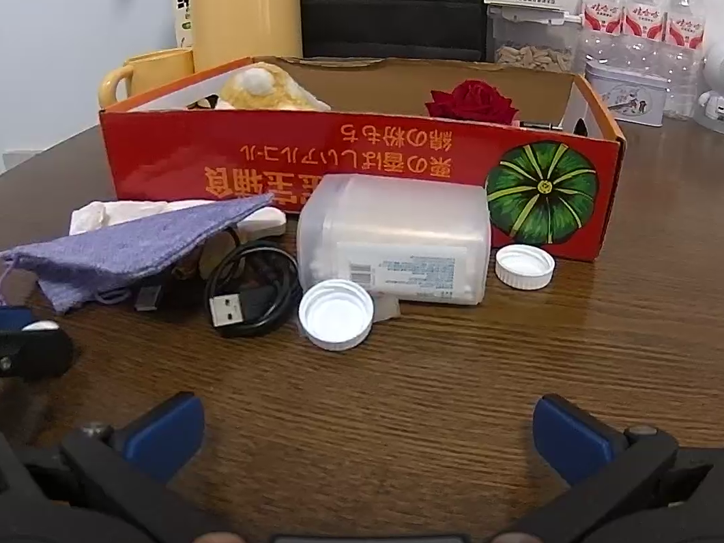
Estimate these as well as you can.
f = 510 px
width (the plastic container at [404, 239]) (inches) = 3.3
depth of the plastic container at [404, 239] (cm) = 21.3
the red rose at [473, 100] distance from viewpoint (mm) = 291
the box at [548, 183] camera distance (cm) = 24.2
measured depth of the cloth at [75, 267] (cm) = 19.6
